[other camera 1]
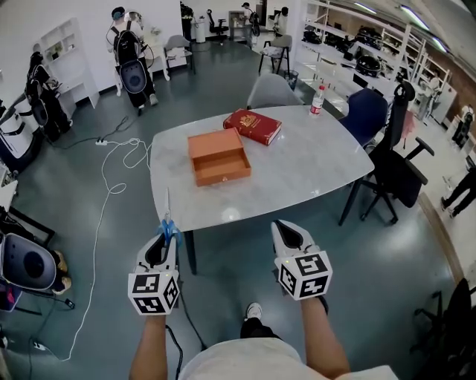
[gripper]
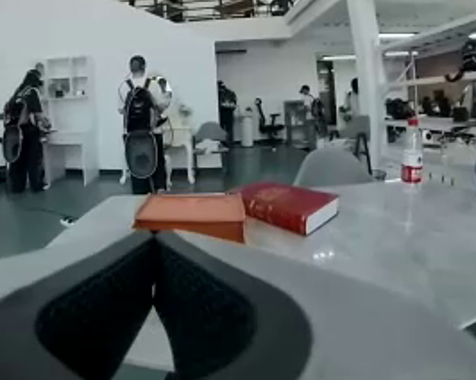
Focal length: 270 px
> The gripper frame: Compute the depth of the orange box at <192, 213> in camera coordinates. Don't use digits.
Sixty-three centimetres.
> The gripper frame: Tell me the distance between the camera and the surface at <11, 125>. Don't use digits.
Two hundred sixty-two centimetres.
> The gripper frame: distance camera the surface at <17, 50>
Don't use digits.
Two hundred ninety centimetres.
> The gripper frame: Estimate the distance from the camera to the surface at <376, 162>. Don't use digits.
Three hundred thirty-five centimetres.
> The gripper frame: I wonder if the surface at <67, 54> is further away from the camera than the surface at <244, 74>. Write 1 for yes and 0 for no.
0
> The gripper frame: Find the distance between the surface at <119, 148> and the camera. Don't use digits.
Three hundred seventy-two centimetres.
